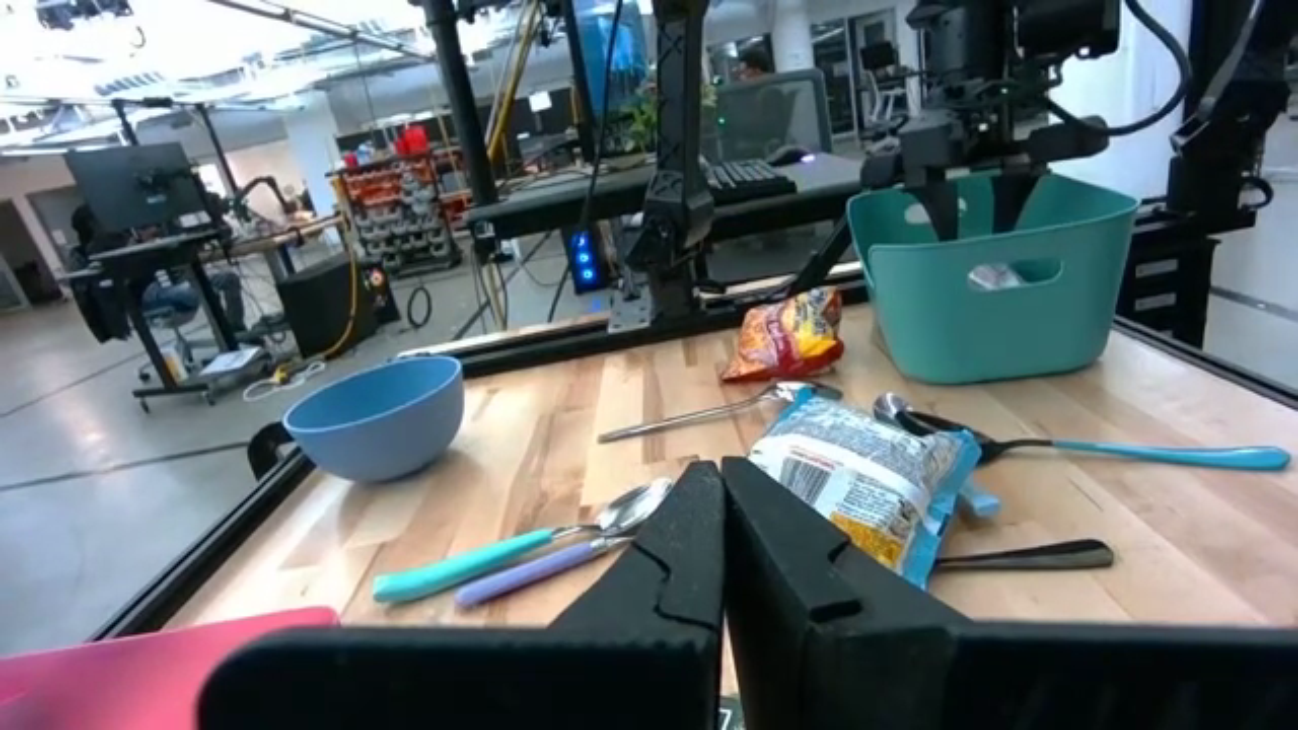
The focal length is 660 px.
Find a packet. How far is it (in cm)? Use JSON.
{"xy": [877, 477], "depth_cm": 32.5}
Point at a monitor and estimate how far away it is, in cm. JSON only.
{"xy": [136, 183], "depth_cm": 303.3}
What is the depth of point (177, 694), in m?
0.304
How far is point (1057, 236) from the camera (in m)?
0.442
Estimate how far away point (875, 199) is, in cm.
67.4
